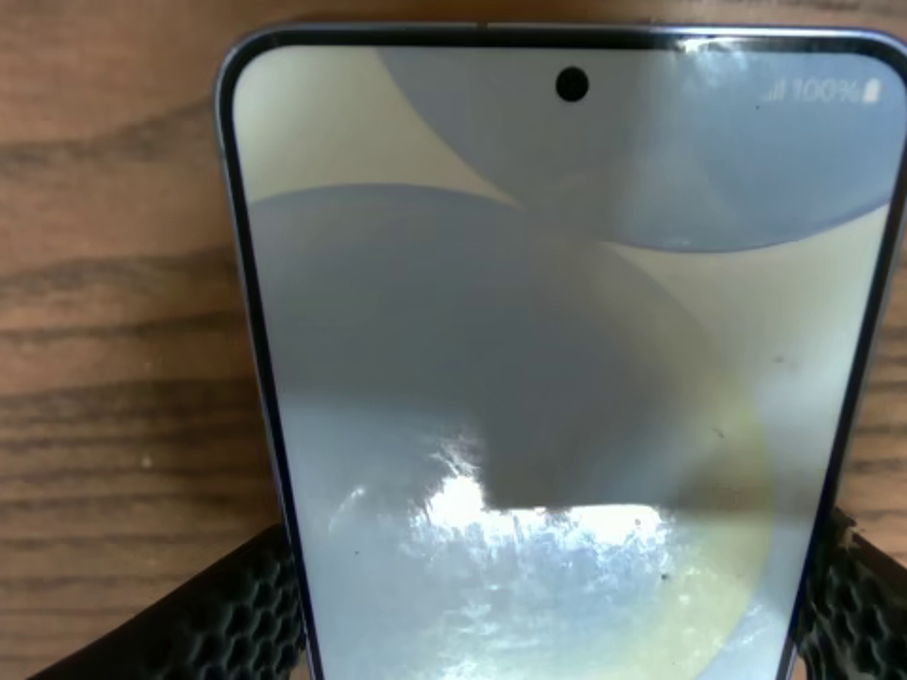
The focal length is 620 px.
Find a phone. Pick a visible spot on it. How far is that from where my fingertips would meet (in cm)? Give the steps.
Where the fingertips would meet: pixel (522, 558), depth ≈ 9.5 cm
Phone: pixel (571, 216), depth ≈ 6.8 cm
Ahead = object depth - fingertip depth = 6.8 - 9.5 = -2.7 cm
Right of the fingertips ≈ 0.6 cm
Down from the fingertips ≈ -4.8 cm
Distance = √(ahead² + right² + down²) = √((-2.7)² + 0.6² + (-4.8)²) = 5.5 cm
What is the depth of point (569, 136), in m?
0.065
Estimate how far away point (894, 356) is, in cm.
8.4
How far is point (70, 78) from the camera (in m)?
0.072
